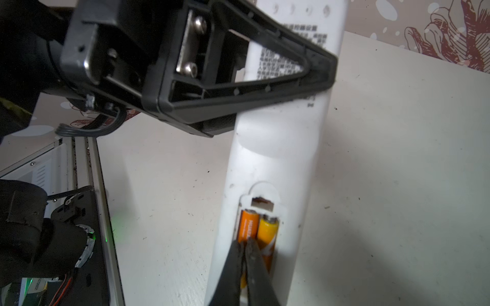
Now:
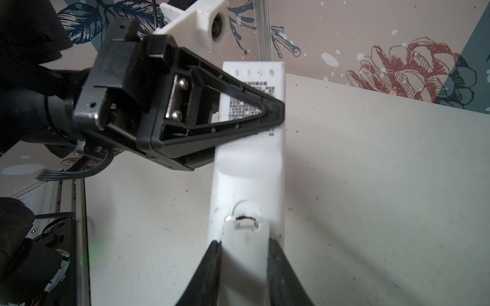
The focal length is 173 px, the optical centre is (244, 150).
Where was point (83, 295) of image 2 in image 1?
[113, 272]
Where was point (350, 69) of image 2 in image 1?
[412, 26]
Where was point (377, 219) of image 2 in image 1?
[432, 233]
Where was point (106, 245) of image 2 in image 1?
[129, 223]
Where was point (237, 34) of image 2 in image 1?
out of view
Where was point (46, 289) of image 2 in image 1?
[76, 265]
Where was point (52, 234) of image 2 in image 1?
[74, 208]
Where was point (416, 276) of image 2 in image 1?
out of view
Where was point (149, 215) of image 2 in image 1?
[169, 195]
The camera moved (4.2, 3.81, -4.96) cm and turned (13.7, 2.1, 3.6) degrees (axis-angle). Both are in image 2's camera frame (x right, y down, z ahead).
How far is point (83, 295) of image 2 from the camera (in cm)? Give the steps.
In image 1: (113, 272)
Lens distortion: small, but non-square pixels can throw off triangulation
Depth by eye: about 24.1 cm
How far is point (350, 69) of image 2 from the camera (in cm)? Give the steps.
In image 1: (412, 26)
Lens distortion: small, but non-square pixels can throw off triangulation
Depth by eye: about 52.7 cm
